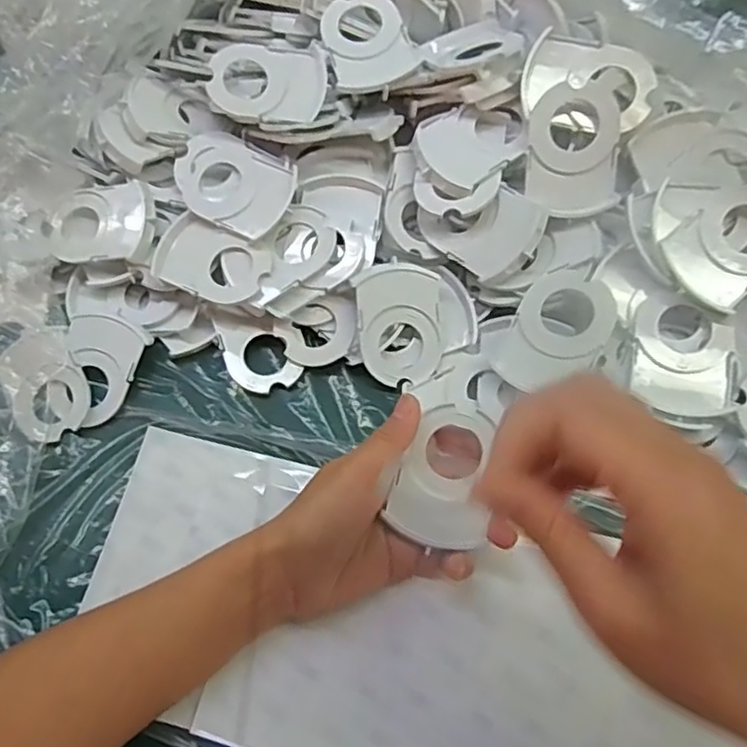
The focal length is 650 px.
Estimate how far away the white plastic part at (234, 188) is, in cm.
44.3
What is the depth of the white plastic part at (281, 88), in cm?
43.7
